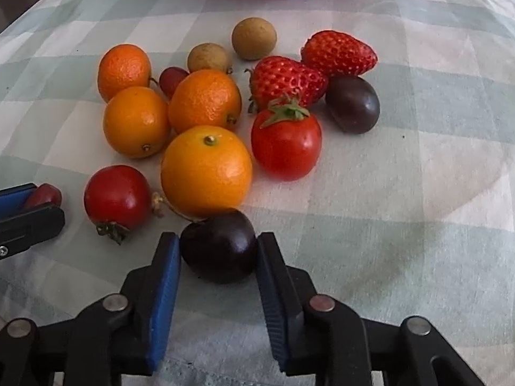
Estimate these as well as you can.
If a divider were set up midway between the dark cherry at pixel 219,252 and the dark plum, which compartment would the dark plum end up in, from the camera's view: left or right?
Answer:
right
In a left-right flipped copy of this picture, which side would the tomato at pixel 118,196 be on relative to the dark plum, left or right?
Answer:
right
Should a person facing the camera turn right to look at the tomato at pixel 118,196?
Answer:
yes
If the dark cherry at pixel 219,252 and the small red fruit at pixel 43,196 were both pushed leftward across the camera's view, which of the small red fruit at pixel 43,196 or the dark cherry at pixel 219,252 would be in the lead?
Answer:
the small red fruit
